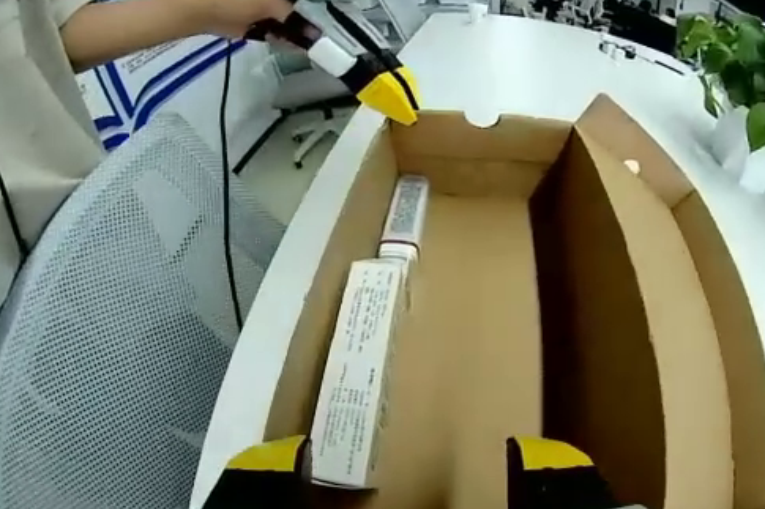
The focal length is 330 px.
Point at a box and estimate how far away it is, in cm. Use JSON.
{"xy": [349, 419], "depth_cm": 13.5}
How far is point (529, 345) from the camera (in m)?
0.210
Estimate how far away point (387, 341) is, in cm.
15.5
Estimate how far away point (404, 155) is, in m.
0.266
